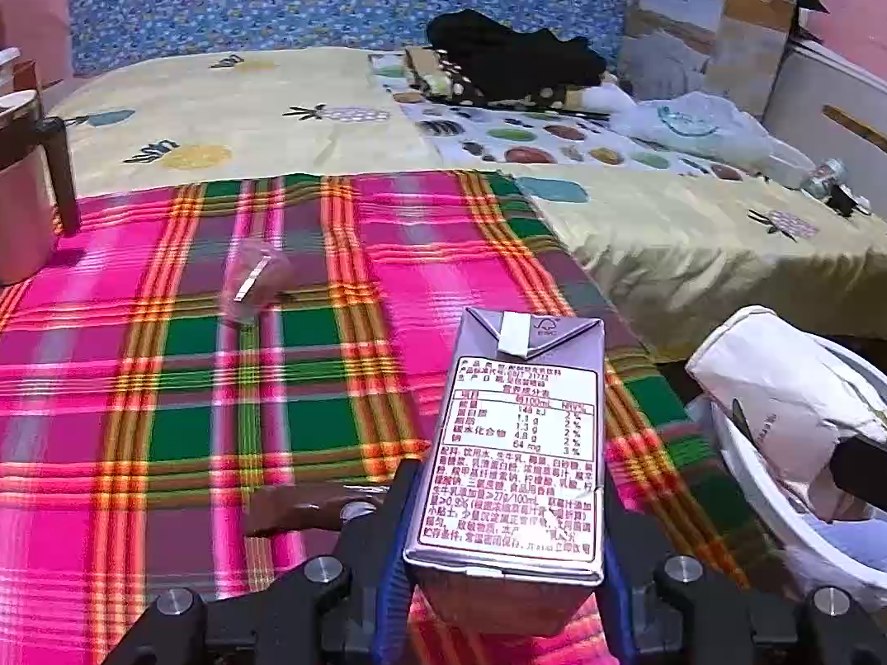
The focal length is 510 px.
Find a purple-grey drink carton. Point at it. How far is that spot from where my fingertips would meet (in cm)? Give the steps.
Where the fingertips would meet: at (506, 473), depth ≈ 13.1 cm
Purple-grey drink carton: at (520, 422), depth ≈ 10.6 cm
Forward = object depth - fingertip depth = 10.6 - 13.1 = -2.5 cm
Right of the fingertips ≈ 0.3 cm
Down from the fingertips ≈ -1.8 cm
Total distance = sqrt(forward^2 + right^2 + down^2) = sqrt((-2.5)^2 + 0.3^2 + (-1.8)^2) = 3.1 cm
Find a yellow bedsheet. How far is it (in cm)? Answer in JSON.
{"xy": [677, 233], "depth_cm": 68.7}
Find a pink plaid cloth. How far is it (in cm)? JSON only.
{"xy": [100, 422], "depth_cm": 20.2}
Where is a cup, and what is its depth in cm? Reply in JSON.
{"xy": [785, 396], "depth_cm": 15.7}
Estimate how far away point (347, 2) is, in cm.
106.9
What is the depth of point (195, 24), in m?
0.946
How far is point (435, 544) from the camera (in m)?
0.087
